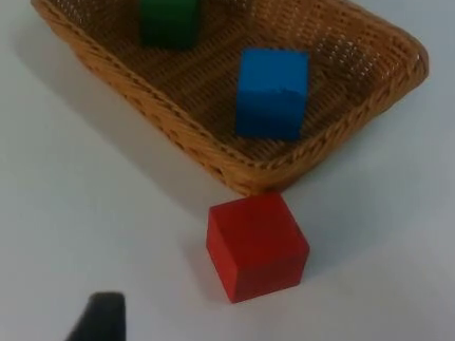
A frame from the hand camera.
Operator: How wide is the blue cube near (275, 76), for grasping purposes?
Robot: About 2.0 inches.
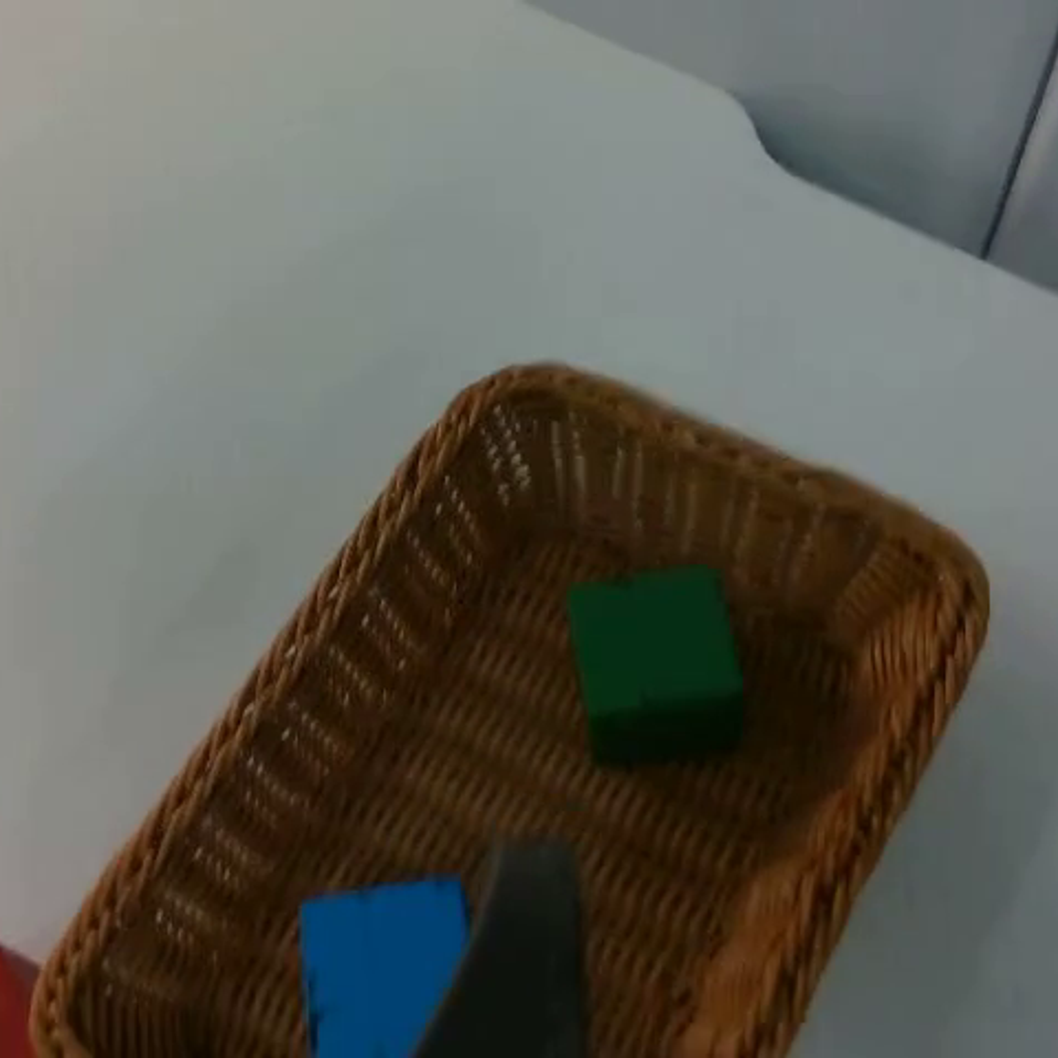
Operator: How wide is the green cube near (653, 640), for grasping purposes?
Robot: About 1.9 inches.
